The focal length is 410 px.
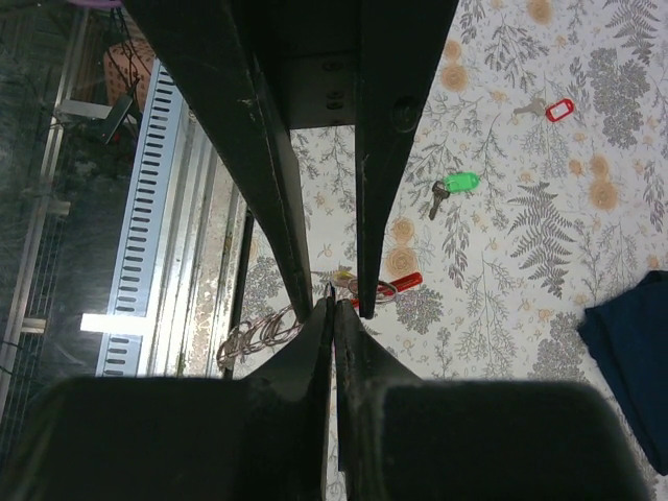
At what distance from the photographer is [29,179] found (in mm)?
434

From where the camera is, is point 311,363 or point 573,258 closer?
point 311,363

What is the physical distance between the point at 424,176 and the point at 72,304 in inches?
16.83

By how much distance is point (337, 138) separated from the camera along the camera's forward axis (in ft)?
1.650

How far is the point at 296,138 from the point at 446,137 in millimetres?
194

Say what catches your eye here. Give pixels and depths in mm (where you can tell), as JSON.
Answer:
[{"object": "green key", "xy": [460, 182], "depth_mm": 521}, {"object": "keyring", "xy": [387, 287]}]

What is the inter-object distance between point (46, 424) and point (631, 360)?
2.090ft

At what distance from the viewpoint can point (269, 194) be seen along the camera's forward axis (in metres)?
0.122

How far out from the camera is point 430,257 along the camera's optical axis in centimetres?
50.6

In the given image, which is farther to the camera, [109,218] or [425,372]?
[425,372]

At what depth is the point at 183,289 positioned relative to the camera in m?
0.449

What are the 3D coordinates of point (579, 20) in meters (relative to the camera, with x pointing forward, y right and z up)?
(0.593, 0.355, 0.345)

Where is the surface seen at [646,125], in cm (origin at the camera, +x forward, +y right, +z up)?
(59.2, 45.3, 19.0)

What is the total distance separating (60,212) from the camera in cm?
43.5

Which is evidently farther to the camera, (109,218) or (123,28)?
(123,28)

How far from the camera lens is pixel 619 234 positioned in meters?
0.561

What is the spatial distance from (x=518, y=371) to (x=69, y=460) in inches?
21.84

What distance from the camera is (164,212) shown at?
1.493 feet
